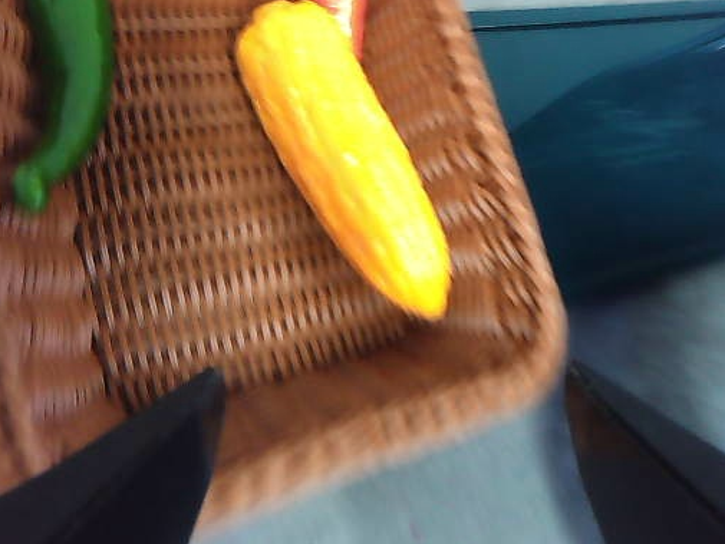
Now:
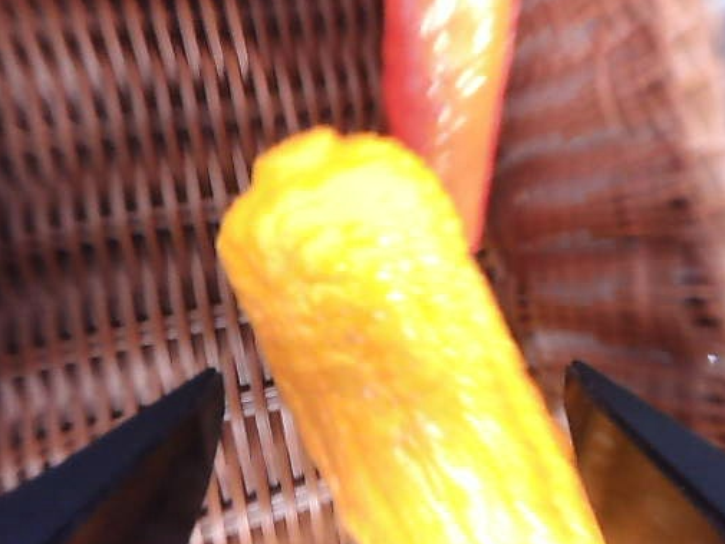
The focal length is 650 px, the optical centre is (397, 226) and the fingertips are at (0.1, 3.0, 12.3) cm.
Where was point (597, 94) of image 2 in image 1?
[403, 4]
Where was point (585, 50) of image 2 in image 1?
out of view
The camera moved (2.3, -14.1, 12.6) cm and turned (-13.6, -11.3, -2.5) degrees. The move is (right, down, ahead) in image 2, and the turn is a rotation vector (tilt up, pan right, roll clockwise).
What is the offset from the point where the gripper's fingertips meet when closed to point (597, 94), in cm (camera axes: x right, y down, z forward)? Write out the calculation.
Match in image 1: (403, 4)
Lens distortion: small
With the camera's turn undone = (403, 4) rotated by (13.6, 11.3, 2.5) degrees = (558, -193)
Shift in y = -193 - 94 = -287 px
Pixels from centre = -193 - 226 = -419 px
Depth = (focal length * move down - pixels from centre * move ahead) / shift = (650 * (-14.1) - (-419) * 12.6) / (-287) = (-9165 - (-5279.4)) / (-287) = -3885.6 / (-287) = 13.5 cm
Right of the camera = (x - centre x) * depth / focal length = (597 - 397) * 13.5 / 650 = 4.2 cm
Down from the camera = (y - centre y) * depth / focal length = (94 - 226) * 13.5 / 650 = -2.7 cm
Offset = (right, down, depth) - fingertips = (4.2, -2.7, 13.5) - (0.1, 3.0, 12.3) = (4.1, -5.7, 1.2) cm
Would closing now pinch that exact spot? no
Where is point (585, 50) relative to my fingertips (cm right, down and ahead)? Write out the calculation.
Match in image 1: out of view, so can't triangulate
Estimated depth ≈ 13.8 cm
Right of the camera = (x - centre x) * depth / focal length = (585 - 397) * 13.8 / 650 = 4.0 cm
Down from the camera = (y - centre y) * depth / focal length = (50 - 226) * 13.8 / 650 = -3.7 cm
Offset = (right, down, depth) - fingertips = (4.0, -3.7, 13.8) - (0.1, 3.0, 12.3) = (3.9, -6.7, 1.5) cm
Would closing now pinch that exact spot? no
